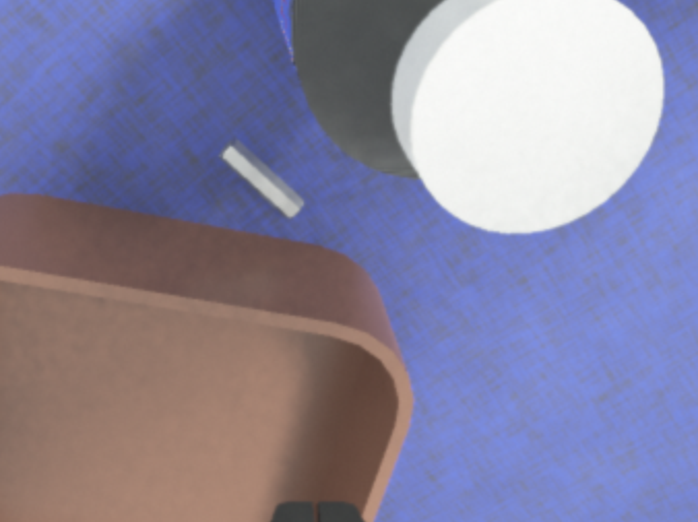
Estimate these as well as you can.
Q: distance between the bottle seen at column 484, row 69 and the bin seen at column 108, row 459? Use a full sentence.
A string stretched from the bottle seen at column 484, row 69 to the bin seen at column 108, row 459 would measure 10.3 inches.
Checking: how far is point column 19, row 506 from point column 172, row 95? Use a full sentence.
distance from point column 19, row 506 to point column 172, row 95 is roughly 7.5 inches
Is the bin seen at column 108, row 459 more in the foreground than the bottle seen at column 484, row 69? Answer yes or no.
no
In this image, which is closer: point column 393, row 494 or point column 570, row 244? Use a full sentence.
Measured from the camera, the closer of point column 393, row 494 and point column 570, row 244 is point column 570, row 244.
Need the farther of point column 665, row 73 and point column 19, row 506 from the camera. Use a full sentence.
For point column 665, row 73 versus point column 19, row 506, the deeper object is point column 19, row 506.
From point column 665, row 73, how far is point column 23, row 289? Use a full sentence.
The 3D distance between point column 665, row 73 and point column 23, row 289 comes to 9.2 inches.
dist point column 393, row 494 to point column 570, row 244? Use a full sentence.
Point column 570, row 244 lies at a distance from point column 393, row 494 of about 5.2 inches.
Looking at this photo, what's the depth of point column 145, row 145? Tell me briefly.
Point column 145, row 145 sits 9.9 inches from the camera.
